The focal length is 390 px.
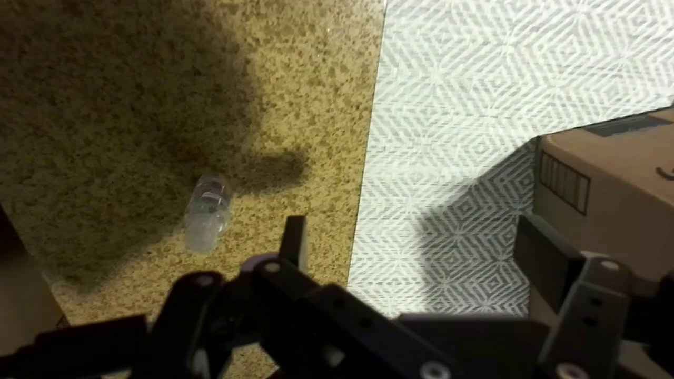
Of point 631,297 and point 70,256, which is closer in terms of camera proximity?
point 631,297

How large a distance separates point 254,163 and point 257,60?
9.2 centimetres

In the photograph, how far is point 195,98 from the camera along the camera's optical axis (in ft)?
1.09

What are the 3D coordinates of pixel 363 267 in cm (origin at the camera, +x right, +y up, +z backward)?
(2.7, -8.6, -42.8)

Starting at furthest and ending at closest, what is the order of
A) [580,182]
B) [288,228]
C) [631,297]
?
[580,182] > [288,228] > [631,297]

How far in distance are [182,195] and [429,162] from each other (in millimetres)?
242

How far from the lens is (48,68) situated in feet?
1.01

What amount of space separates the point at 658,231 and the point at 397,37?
243mm

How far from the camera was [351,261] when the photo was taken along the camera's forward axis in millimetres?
422

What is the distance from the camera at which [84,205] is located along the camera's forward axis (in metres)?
0.36

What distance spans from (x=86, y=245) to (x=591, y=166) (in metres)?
0.46

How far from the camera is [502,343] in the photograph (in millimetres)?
88

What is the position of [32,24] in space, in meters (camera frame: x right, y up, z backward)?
(-0.234, 0.127, -0.295)

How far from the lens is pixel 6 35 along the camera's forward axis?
0.30 m

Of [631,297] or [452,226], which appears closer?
[631,297]

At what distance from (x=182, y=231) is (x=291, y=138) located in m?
0.14

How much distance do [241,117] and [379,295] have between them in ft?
0.83

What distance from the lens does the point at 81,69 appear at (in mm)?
312

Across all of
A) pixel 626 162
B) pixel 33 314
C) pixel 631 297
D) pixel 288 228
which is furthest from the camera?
pixel 33 314

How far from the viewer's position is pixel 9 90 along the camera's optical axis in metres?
0.31

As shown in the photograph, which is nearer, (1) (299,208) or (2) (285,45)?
(2) (285,45)

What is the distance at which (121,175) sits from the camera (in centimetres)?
34.9

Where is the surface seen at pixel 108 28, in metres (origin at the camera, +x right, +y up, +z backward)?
(-0.181, 0.127, -0.303)
